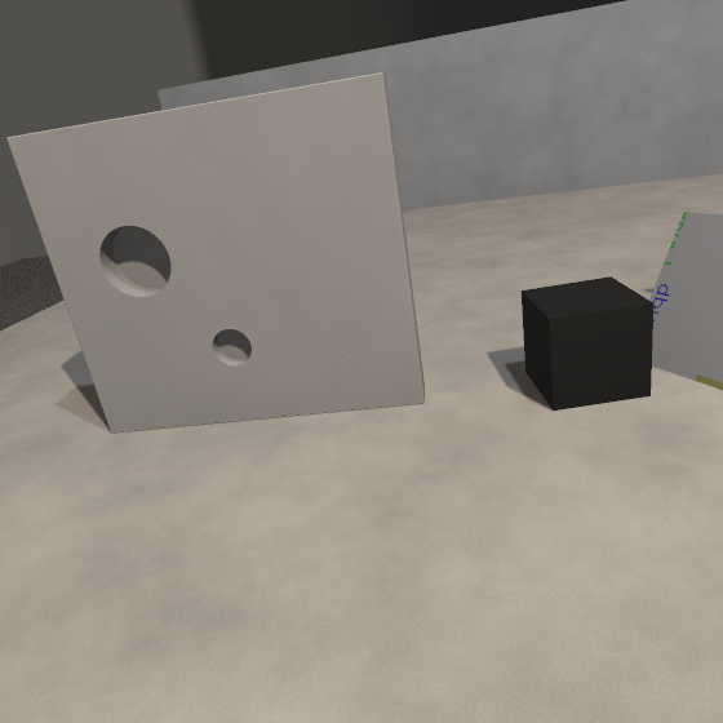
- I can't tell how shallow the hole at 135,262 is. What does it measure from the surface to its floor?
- 16 mm.
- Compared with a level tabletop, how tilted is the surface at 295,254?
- 90°.
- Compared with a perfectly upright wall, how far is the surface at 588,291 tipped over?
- 90°.
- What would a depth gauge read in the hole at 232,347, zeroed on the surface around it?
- 9 mm.
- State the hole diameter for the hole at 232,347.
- 23 mm.
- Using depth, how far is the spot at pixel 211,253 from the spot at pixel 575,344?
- 196 mm.
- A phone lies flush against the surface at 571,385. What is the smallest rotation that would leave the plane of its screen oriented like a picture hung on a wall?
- 0°.
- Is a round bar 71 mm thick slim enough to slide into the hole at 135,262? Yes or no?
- No.
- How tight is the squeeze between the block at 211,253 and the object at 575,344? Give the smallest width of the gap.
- 61 mm.
